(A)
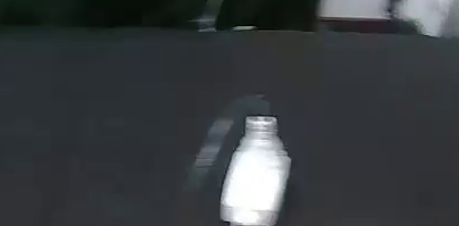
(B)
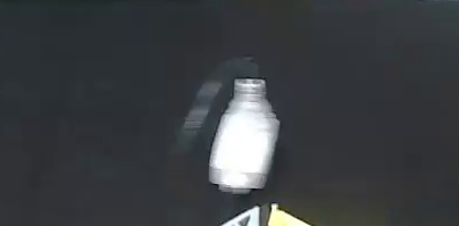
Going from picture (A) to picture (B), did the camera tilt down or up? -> down
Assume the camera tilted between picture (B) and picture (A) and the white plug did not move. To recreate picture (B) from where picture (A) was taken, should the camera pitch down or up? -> down
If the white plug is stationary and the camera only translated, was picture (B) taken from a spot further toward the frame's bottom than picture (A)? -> yes
